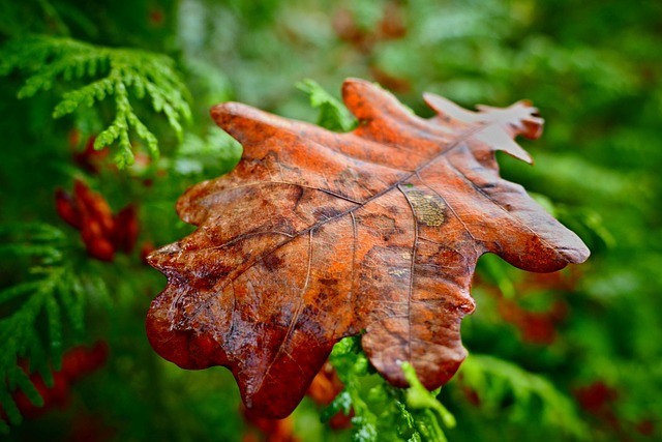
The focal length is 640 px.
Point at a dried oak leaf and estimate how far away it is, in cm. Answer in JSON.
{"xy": [345, 243], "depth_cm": 13.8}
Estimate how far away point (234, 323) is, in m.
0.129
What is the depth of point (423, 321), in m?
0.127
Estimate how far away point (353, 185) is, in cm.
15.0
